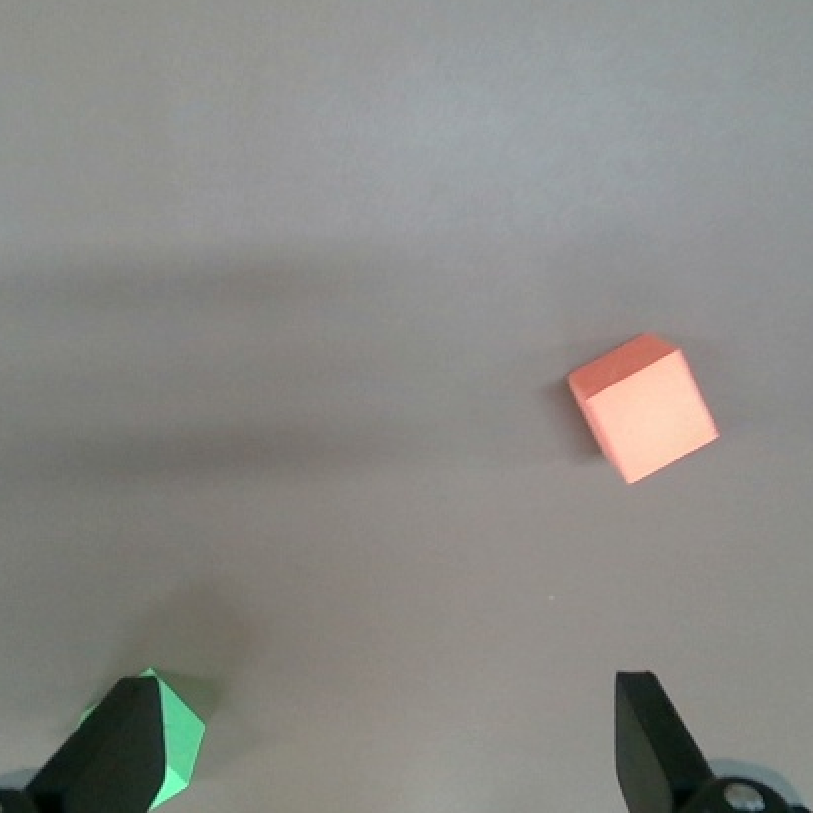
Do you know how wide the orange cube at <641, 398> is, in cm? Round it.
Roughly 7 cm

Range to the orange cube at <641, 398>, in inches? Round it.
Roughly 18 in

